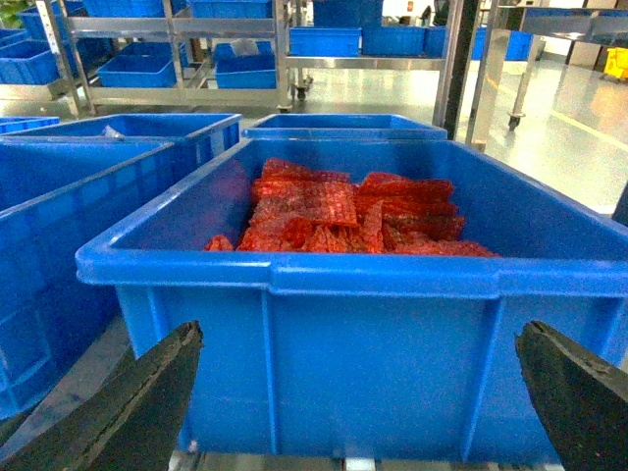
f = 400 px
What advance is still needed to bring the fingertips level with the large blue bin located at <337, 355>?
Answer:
0.10 meters.
